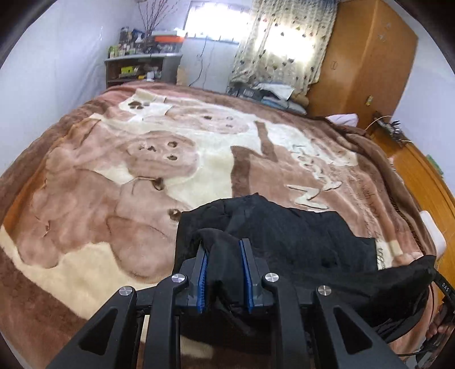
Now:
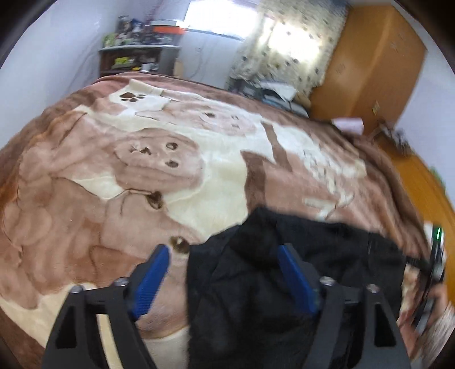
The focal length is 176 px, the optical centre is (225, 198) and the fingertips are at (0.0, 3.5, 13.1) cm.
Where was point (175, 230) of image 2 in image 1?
[173, 204]
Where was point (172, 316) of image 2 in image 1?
[164, 266]
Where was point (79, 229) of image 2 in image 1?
[99, 205]
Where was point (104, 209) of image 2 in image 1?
[119, 190]
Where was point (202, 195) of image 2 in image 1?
[195, 179]
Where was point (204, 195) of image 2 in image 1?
[197, 180]
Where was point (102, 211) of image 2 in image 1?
[117, 192]
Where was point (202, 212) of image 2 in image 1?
[194, 192]
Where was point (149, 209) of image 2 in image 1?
[153, 190]
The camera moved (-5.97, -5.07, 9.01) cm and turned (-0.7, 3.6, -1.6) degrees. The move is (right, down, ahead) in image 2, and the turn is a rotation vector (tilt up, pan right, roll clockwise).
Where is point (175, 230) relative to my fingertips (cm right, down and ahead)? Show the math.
Same point in image 1: (173, 204)
Lens distortion: small
With the camera's turn undone = (173, 204) rotated by (0.7, -3.6, 1.6) degrees = (161, 200)
Disparity in y = 200 - 230 = -30 px
Pixels from centre = 200 - 198 = 2 px
Depth = (focal length · move down - pixels from centre · move ahead) / disparity = (176 · (-5.07) - 2 · 9.01) / (-30) = (-892.32 - 18.02) / (-30) = -910.34 / (-30) = 30.3 cm
Right of the camera ≈ -8.9 cm
Down from the camera ≈ 5.7 cm
From the fingertips = (right, down, depth) - fingertips = (-8.9, 5.7, 30.3) - (0.0, 3.5, 13.1) = (-8.9, 2.2, 17.2) cm
Would closing now pinch that exact spot? no
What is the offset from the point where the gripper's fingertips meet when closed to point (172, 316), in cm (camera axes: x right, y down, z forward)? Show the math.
Same point in image 1: (164, 266)
Lens distortion: too large to triangulate
Depth ≈ 20.5 cm
Right of the camera ≈ -7.7 cm
Down from the camera ≈ 17.2 cm
From the fingertips = (right, down, depth) - fingertips = (-7.7, 17.2, 20.5) - (0.0, 3.5, 13.1) = (-7.7, 13.7, 7.4) cm
Would closing now pinch that exact spot? no
